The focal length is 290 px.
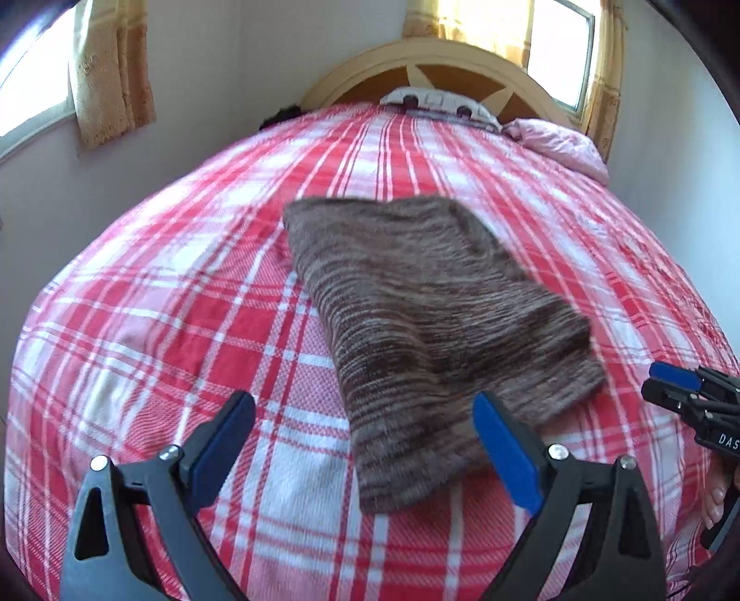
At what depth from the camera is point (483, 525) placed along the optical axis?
10.9 cm

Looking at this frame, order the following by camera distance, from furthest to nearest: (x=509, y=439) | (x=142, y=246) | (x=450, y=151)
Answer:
(x=450, y=151) → (x=142, y=246) → (x=509, y=439)

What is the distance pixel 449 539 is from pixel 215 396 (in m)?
0.154

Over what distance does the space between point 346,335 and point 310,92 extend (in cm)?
183.1

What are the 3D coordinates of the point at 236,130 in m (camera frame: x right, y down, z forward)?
(-0.822, -1.215, 1.448)

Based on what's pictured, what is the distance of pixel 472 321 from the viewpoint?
17.0 centimetres

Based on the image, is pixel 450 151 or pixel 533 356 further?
pixel 450 151

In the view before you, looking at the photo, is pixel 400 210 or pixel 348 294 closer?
pixel 348 294

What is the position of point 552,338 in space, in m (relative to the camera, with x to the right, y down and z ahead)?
(0.138, 0.018, 0.168)

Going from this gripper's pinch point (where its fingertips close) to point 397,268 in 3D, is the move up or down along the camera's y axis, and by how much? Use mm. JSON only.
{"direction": "up", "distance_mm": 66}

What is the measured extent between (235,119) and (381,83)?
960 mm

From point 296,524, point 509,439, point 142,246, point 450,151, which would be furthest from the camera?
point 450,151

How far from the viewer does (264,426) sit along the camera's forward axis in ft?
0.462

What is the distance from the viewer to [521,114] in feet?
3.837

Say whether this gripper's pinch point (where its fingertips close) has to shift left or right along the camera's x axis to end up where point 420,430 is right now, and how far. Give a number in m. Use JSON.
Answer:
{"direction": "right", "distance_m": 0.026}

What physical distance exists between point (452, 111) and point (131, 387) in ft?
4.965

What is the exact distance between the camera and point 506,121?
123.7cm

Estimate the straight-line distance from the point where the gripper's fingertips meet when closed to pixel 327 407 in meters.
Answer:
0.035

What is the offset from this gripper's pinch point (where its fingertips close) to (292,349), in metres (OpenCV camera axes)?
(-0.043, -0.012, 0.047)

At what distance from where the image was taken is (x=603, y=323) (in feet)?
0.740

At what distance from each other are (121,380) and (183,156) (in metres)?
1.457

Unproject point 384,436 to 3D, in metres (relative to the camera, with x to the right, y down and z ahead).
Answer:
(0.010, 0.051, 0.109)

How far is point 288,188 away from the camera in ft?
1.187

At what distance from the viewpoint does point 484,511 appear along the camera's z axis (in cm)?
11.5

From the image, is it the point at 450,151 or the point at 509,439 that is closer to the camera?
the point at 509,439

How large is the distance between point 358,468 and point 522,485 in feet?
0.232

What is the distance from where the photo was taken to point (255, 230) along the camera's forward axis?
27.2 centimetres
